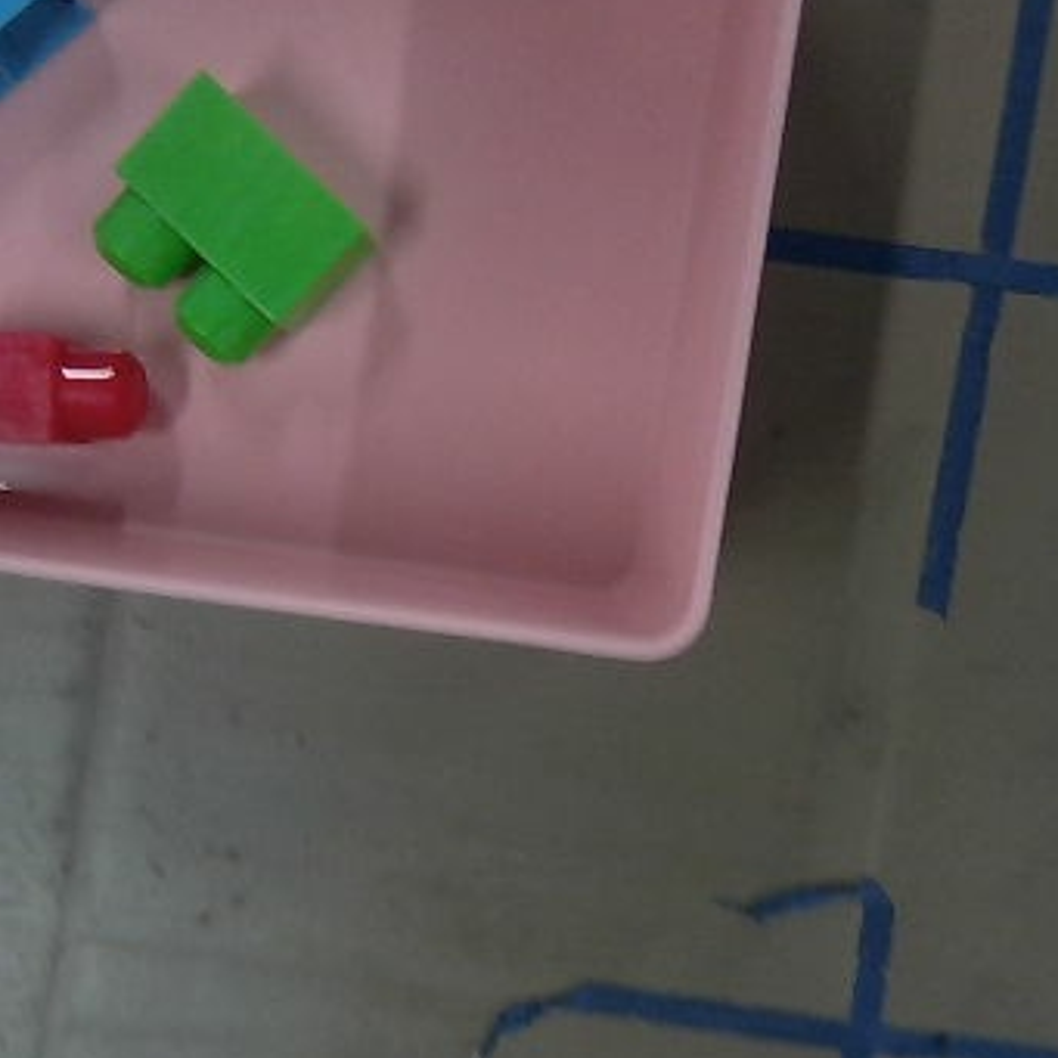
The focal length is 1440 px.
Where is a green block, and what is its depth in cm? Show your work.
Pixel: (221, 200)
Opposite edges: (137, 144), (305, 313)
Apparent size = √((305 - 137)² + (313 - 144)²) = 238 px
Real size ≈ 6.5 cm
Distance = focal length × real size / apparent size = 1440 × 6.5 / 238 = 39.3 cm
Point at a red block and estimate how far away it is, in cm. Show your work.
Pixel: (1, 386)
Opposite edges: (35, 440), (38, 332)
Apparent size = √((38 - 35)² + (440 - 332)²) = 108 px
Real size ≈ 3.0 cm
Distance = focal length × real size / apparent size = 1440 × 3.0 / 108 = 40.0 cm
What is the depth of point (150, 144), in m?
0.40
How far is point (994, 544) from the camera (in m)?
0.44
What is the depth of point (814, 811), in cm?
44.7
